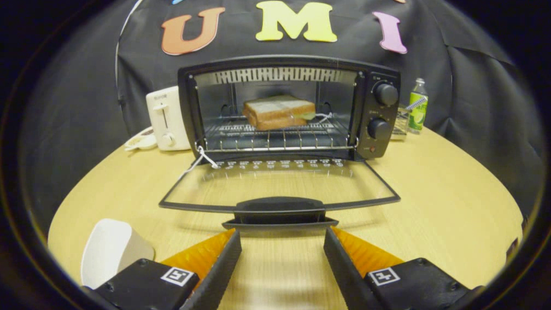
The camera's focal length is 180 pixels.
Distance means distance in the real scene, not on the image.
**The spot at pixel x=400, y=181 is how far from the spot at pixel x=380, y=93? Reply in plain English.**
The 3D distance between the spot at pixel x=380, y=93 and the spot at pixel x=400, y=181 comes to 160mm.

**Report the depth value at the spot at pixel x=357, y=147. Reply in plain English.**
Measured from the camera, the spot at pixel x=357, y=147 is 265mm away.

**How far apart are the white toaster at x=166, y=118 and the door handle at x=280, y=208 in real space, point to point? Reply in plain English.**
The distance separating the white toaster at x=166, y=118 and the door handle at x=280, y=208 is roughly 323mm.

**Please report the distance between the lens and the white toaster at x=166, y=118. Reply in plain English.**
The white toaster at x=166, y=118 lies at roughly 320mm from the camera.

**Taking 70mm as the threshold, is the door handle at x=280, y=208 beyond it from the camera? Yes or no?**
Yes.

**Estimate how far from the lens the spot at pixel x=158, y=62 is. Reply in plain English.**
The estimated depth of the spot at pixel x=158, y=62 from the camera is 587mm.

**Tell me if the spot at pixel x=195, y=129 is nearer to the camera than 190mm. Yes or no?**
No.

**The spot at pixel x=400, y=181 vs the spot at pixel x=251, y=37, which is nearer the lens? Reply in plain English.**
Of the two, the spot at pixel x=400, y=181 and the spot at pixel x=251, y=37, the one nearest the camera is the spot at pixel x=400, y=181.

